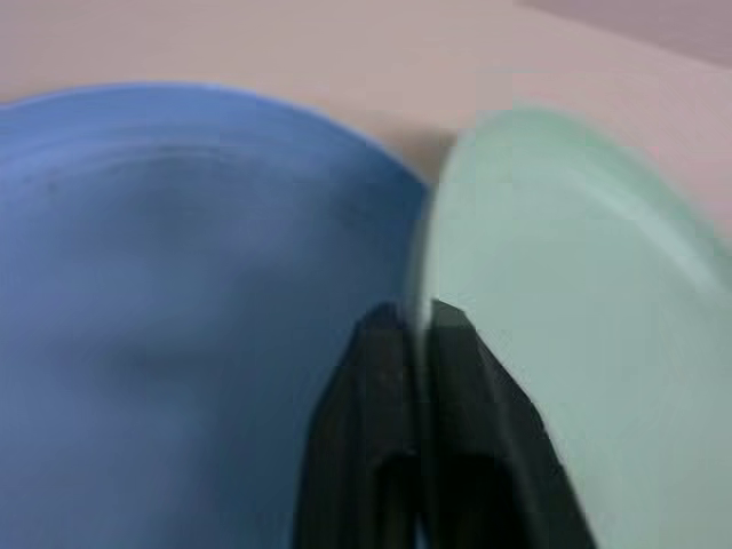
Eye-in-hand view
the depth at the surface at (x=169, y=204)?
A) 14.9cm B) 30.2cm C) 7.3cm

A)

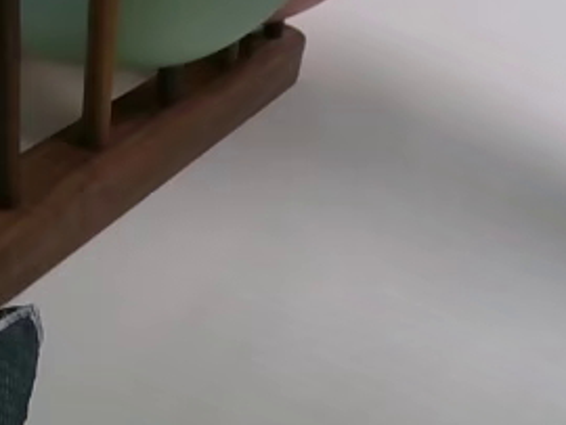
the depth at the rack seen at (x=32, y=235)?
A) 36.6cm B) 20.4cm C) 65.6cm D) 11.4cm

B)

